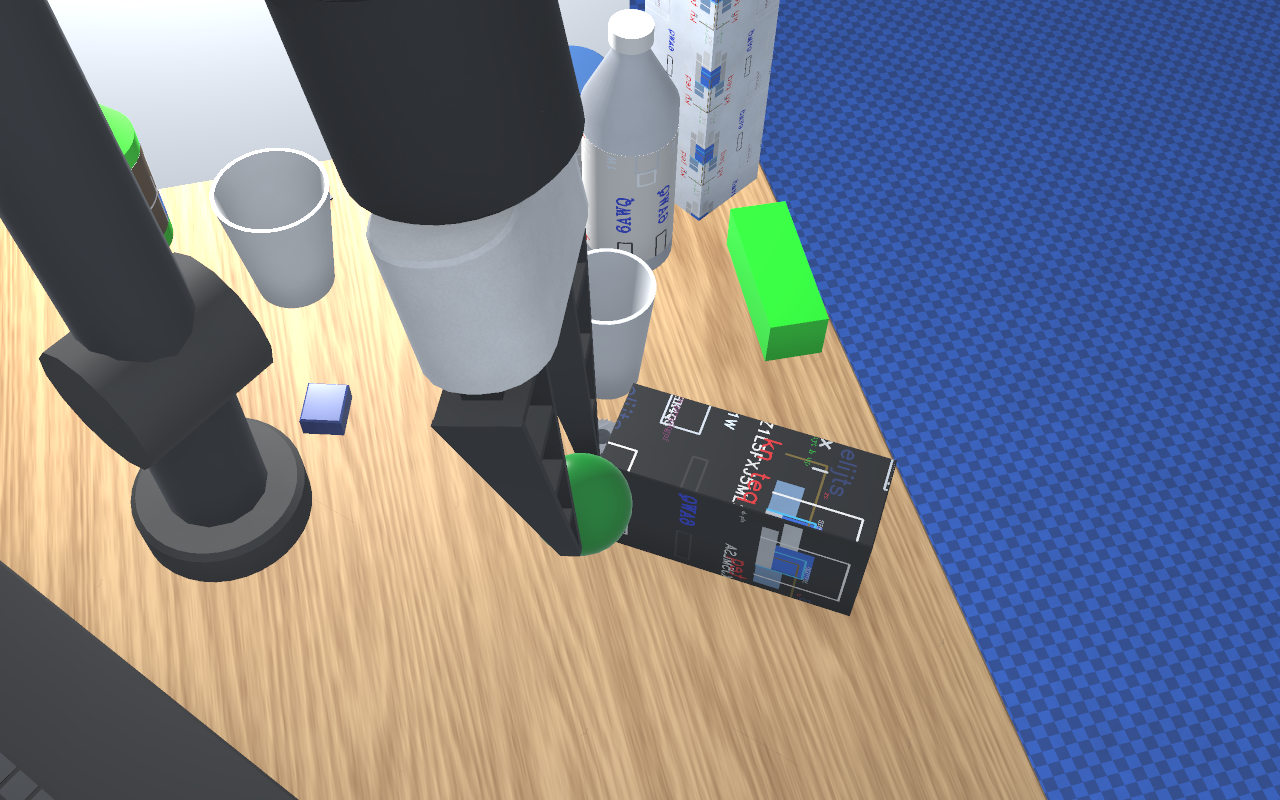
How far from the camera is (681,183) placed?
3.371ft

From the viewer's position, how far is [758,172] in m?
1.075

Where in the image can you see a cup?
[273,202]

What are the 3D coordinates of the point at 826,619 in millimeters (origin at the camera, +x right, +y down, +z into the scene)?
(120, 141, 843)

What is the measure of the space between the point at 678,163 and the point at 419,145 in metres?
0.698

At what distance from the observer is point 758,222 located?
989mm

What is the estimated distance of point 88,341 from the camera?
688 millimetres

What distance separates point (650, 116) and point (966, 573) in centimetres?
123.0

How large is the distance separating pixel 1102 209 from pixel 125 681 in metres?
2.004

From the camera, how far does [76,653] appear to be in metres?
0.807

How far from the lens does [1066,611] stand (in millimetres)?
1896

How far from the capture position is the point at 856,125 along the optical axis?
8.117 ft

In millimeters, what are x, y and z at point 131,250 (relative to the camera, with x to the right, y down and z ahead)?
(-254, -75, 656)

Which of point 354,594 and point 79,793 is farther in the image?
point 354,594

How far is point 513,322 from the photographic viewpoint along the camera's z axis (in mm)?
369

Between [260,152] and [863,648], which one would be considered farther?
[260,152]

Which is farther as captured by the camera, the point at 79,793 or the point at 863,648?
the point at 863,648

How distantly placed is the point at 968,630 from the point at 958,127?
180.7cm
